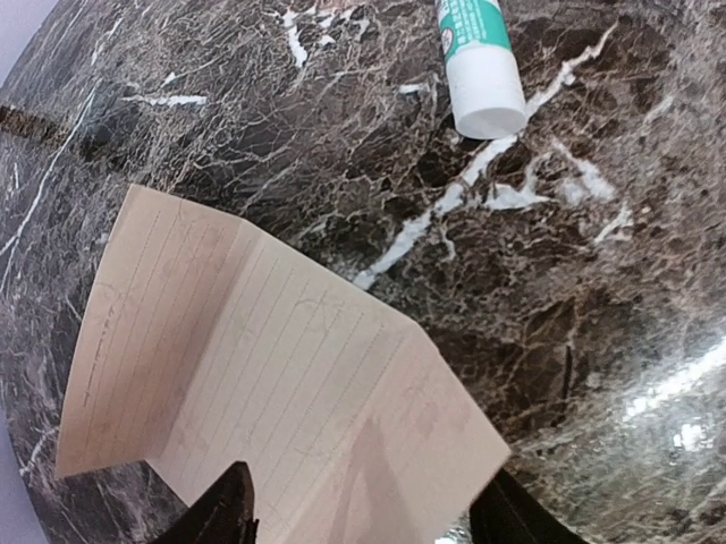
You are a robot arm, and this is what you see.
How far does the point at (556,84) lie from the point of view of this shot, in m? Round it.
About 0.11 meters.
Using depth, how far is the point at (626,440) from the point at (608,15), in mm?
About 155 millimeters.
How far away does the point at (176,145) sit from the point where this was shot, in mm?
About 175 millimeters.
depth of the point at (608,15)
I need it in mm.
About 105 millimeters.
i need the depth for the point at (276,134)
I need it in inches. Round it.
About 6 inches.
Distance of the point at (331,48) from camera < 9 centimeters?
No.
